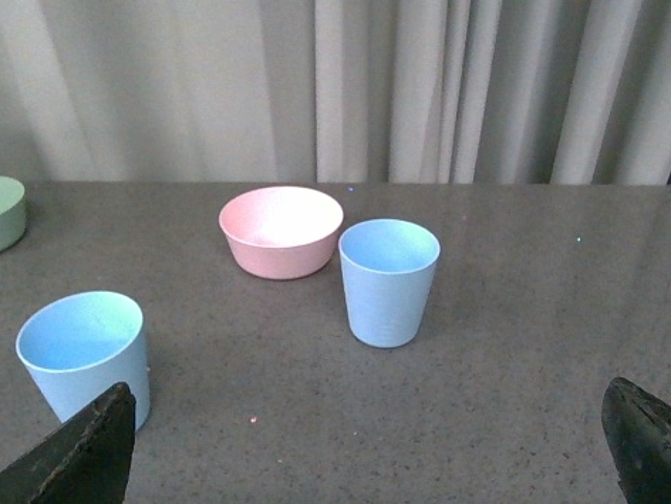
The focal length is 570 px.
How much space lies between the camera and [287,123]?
682 millimetres

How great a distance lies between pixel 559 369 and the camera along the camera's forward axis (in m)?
0.44

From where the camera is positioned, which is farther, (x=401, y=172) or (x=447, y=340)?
(x=401, y=172)

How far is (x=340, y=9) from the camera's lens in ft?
1.94

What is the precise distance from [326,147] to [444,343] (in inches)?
12.63

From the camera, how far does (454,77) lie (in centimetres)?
63.4

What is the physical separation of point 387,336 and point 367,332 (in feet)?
0.05

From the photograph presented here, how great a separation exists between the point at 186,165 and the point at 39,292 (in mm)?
274

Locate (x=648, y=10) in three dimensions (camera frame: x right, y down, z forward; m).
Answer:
(0.335, -0.257, 0.616)

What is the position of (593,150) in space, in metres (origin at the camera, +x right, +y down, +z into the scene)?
(0.313, -0.123, 0.696)

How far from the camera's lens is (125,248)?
23.17 inches

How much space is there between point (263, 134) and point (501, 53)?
0.29 meters

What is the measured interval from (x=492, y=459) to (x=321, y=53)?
44.9 cm

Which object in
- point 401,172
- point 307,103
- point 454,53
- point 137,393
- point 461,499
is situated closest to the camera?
point 461,499

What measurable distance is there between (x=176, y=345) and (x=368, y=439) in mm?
179

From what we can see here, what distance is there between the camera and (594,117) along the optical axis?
670 millimetres

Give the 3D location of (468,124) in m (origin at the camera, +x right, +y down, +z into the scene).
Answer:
(0.155, -0.149, 0.671)

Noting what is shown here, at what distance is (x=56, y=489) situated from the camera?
7.2 centimetres

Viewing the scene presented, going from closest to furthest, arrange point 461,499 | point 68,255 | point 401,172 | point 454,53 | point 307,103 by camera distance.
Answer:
point 461,499 < point 68,255 < point 454,53 < point 307,103 < point 401,172

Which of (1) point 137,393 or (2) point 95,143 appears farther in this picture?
(2) point 95,143

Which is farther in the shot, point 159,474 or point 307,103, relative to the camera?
point 307,103

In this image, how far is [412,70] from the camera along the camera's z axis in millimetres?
635

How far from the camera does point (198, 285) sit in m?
0.53
